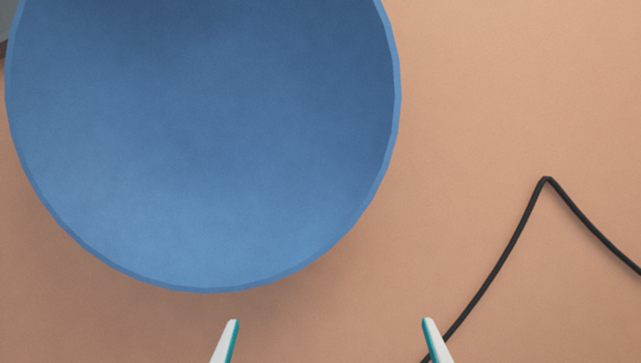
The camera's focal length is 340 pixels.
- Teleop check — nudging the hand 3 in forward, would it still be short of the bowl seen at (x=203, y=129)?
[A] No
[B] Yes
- B
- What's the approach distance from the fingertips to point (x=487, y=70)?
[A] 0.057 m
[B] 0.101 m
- B
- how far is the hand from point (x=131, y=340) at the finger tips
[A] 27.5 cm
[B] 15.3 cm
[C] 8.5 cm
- B
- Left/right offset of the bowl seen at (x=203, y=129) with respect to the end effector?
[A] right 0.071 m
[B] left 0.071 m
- B
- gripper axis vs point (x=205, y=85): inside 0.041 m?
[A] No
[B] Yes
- A
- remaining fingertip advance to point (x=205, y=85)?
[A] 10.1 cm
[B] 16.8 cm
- A
